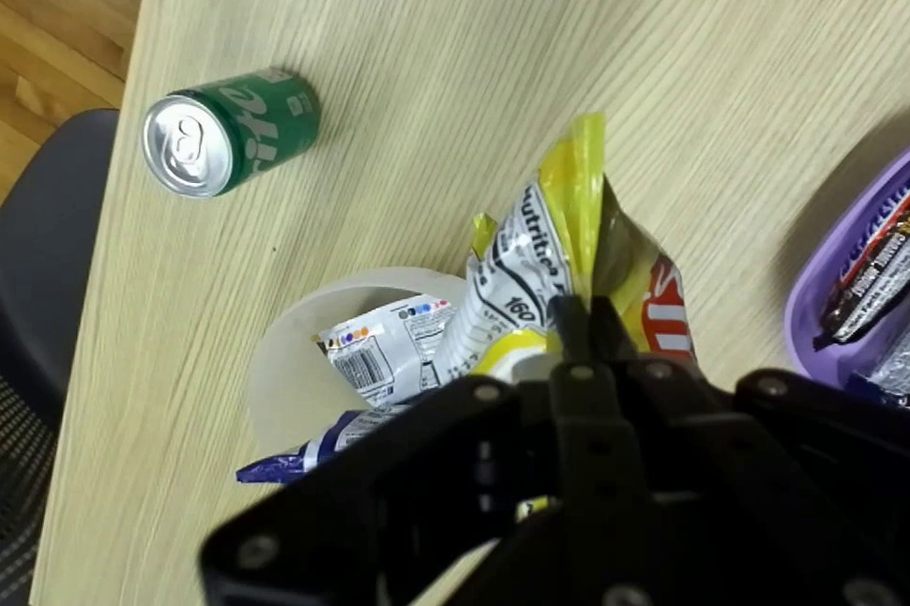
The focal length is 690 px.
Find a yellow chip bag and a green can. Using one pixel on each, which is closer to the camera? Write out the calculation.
Yellow chip bag: pixel (566, 247), depth: about 16.6 cm
Green can: pixel (228, 128), depth: about 34.8 cm
Comparison: 16.6 < 34.8
Answer: yellow chip bag
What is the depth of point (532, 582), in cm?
8.3
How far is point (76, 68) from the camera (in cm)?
126.7
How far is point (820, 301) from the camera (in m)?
0.394
